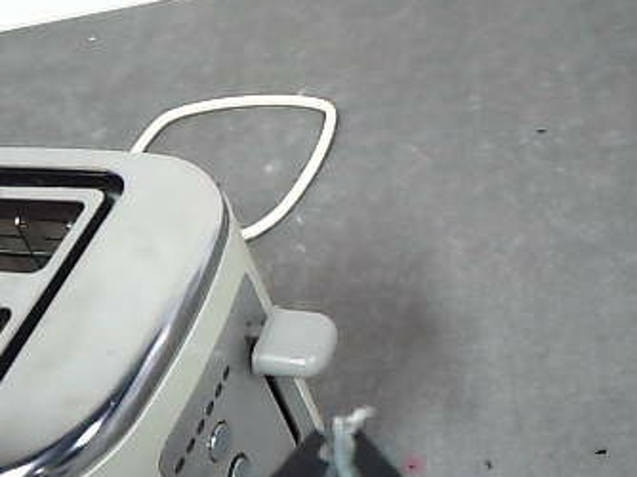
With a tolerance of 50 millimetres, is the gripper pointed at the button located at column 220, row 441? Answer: No
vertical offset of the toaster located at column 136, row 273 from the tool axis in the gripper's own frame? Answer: 29 millimetres down
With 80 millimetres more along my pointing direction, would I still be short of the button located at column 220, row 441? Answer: Yes
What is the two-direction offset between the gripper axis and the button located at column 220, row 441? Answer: 45 millimetres left; 89 millimetres down
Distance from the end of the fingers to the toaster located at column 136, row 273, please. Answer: About 169 millimetres
